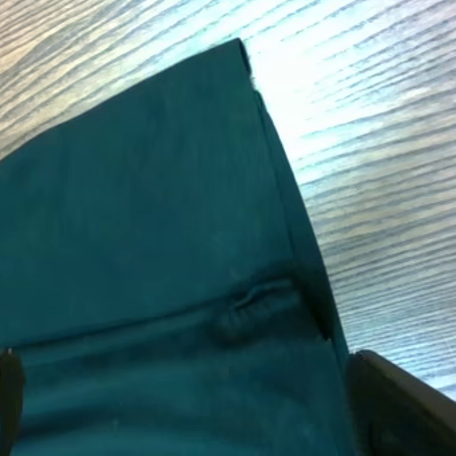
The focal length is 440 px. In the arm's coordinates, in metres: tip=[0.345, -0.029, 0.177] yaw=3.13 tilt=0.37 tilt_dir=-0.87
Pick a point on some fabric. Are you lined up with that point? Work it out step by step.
Fabric: pixel (110, 253)
Where the gripper would land: (255, 227)
Error right in the picture ~ -0.099 m
Error up in the picture ~ -0.024 m
Picture right, in the arm's axes = (cos(yaw), sin(yaw)) = (cos(3.13), sin(3.13)) = (-1.000, 0.012)
Picture up, in the arm's axes = (-sin(yaw), cos(yaw)) = (-0.012, -1.000)
Move = error right * picture right + error up * picture up = -0.099 * (-1.000, 0.012) + (-0.024) * (-0.012, -1.000) = (0.099, 0.023) m
Goal = tip + move = (0.345, -0.029) + (0.099, 0.023) = (0.444, -0.006) m
Distance to move = sqrt(0.099**2 + 0.023**2) = 0.102 m
Lined up (within 0.02 m)? 0.102 >= 0.02, so no
